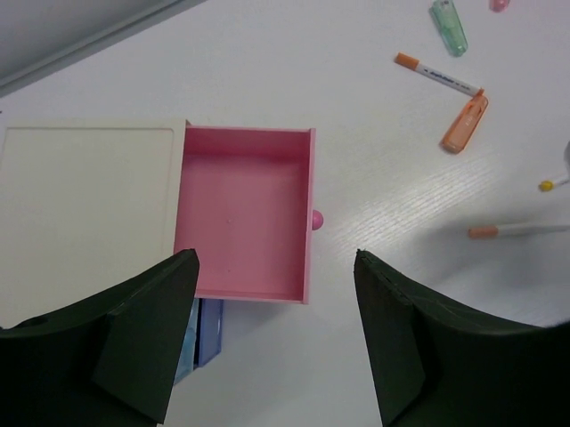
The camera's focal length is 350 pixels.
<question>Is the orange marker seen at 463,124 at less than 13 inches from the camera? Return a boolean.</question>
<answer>False</answer>
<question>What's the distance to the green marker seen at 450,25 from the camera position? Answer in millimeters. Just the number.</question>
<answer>471</answer>
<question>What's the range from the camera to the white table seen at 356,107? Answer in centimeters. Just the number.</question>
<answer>47</answer>
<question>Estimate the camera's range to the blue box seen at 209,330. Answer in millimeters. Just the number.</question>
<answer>375</answer>
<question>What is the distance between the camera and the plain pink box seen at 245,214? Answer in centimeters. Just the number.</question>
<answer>36</answer>
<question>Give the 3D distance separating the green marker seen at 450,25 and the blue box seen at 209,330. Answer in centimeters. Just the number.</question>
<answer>50</answer>
